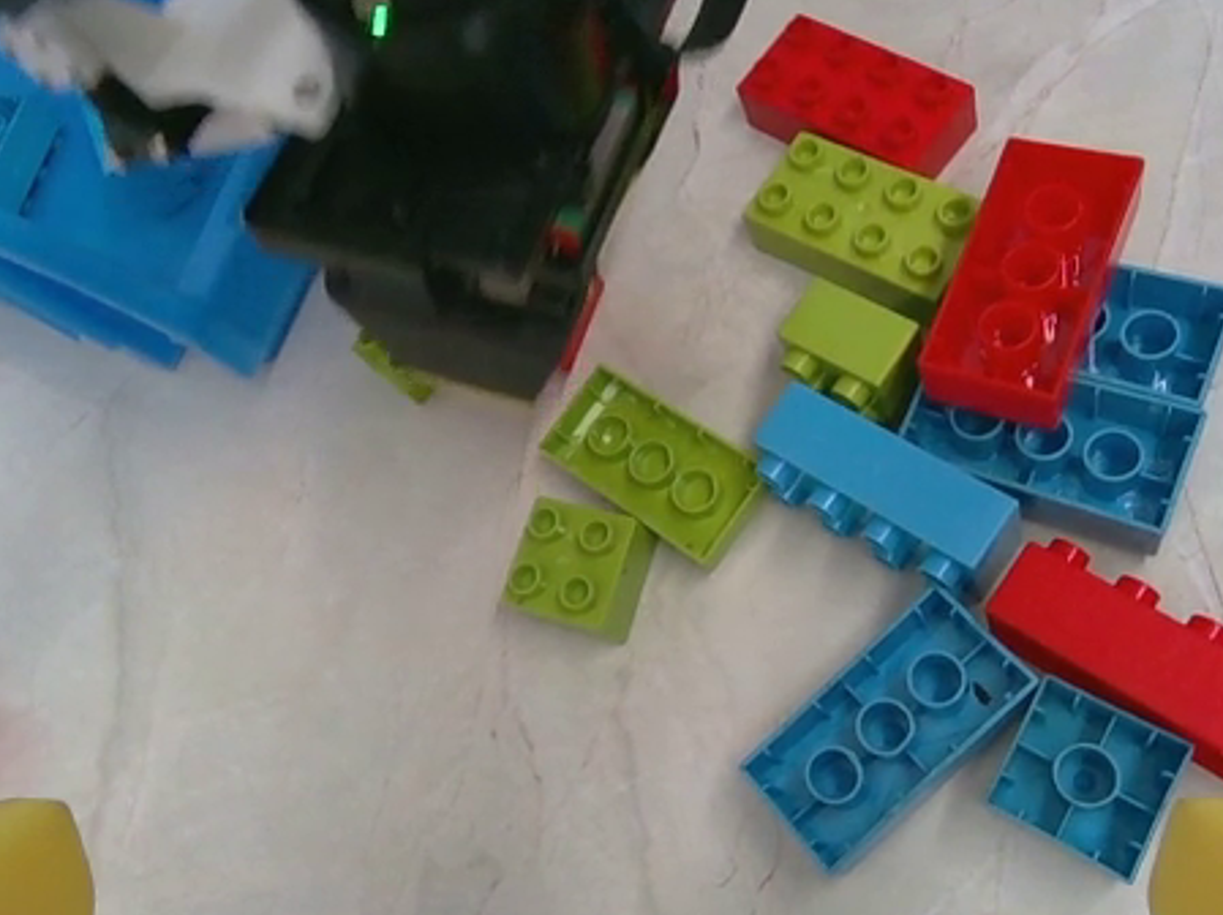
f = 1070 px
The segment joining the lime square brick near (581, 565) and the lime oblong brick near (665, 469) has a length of 0.035m.
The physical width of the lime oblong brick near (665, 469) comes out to 0.033m.
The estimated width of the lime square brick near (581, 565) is 0.035m.
